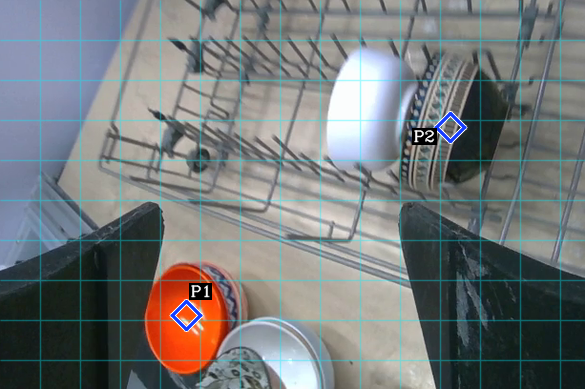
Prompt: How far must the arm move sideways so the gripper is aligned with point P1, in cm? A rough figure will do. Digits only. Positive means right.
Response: -11

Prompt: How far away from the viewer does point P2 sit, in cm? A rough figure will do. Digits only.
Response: 28

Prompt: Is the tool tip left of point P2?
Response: Yes

